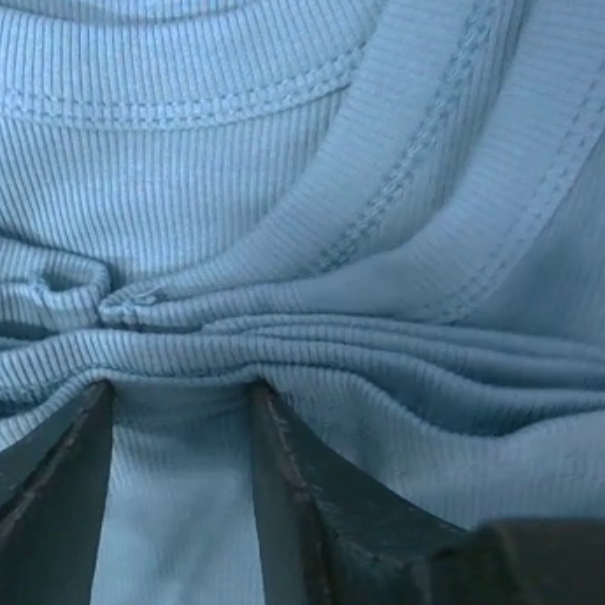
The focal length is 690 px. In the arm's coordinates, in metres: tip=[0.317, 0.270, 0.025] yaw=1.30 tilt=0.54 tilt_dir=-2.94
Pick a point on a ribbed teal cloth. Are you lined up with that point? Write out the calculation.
Ribbed teal cloth: at (362, 155)
Going straight down, the gripper lands at: (178, 403)
Gap right in the picture ≈ 0.033 m
Gap up in the picture ≈ 0.053 m
Picture right, in the arm's axes = (cos(yaw), sin(yaw)) = (cos(1.30), sin(1.30)) = (0.267, 0.964)
Picture up, in the arm's axes = (-sin(yaw), cos(yaw)) = (-0.964, 0.267)
Move = gap right * picture right + gap up * picture up = 0.033 * (0.267, 0.964) + 0.053 * (-0.964, 0.267) = (-0.042, 0.046) m
Goal = tip + move = (0.317, 0.270) + (-0.042, 0.046) = (0.275, 0.316) m
Length of the move = sqrt((-0.042)^2 + 0.046^2) = 0.062 m
Lined up (within 0.02 m)? 0.062 >= 0.02, so no
